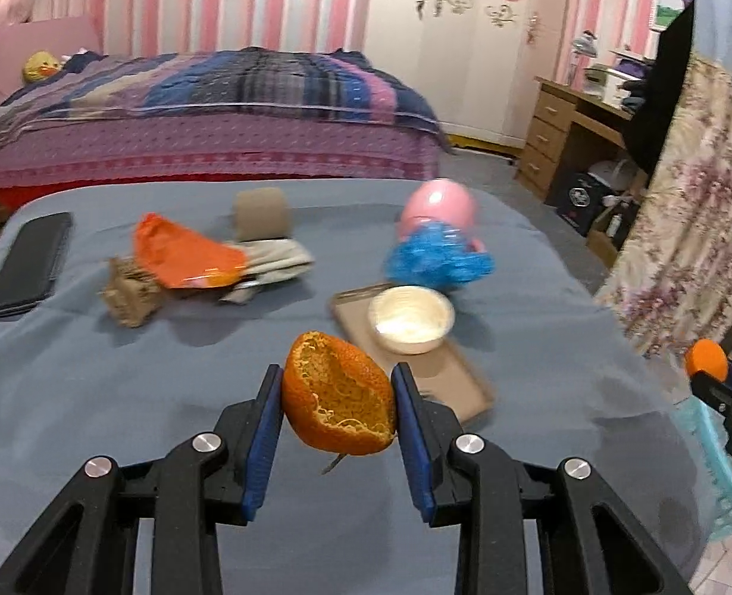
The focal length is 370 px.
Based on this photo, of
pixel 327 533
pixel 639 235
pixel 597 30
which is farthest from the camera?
pixel 597 30

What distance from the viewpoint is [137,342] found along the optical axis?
24.0cm

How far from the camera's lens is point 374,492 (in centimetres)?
19.4

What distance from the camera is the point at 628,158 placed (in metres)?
1.51

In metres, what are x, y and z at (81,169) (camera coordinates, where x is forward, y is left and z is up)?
(0.961, 1.004, 0.452)

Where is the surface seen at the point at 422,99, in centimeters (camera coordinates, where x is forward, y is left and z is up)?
(118.2, -21.4, 70.7)

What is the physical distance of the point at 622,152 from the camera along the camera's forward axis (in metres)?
1.59

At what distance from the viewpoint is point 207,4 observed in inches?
79.34

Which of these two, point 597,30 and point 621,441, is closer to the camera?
point 621,441

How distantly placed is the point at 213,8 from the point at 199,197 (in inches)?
113.94

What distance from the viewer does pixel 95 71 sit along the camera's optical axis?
4.982 ft

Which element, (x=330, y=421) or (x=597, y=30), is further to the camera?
(x=597, y=30)

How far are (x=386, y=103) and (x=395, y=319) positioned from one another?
103.2 centimetres

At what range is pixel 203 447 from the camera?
0.230 ft

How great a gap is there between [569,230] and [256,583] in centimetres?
211.2

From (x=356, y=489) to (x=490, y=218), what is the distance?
401mm

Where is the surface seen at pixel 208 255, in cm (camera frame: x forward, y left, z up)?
(29.3, 13.4, 3.6)

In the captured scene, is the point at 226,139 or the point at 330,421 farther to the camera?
the point at 226,139

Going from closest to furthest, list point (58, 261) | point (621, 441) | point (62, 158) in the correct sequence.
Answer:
1. point (621, 441)
2. point (58, 261)
3. point (62, 158)

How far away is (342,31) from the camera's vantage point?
241.5cm

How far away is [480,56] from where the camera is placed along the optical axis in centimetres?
217.6

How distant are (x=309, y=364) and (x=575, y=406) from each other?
0.833ft

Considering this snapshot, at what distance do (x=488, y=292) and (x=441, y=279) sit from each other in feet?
0.26
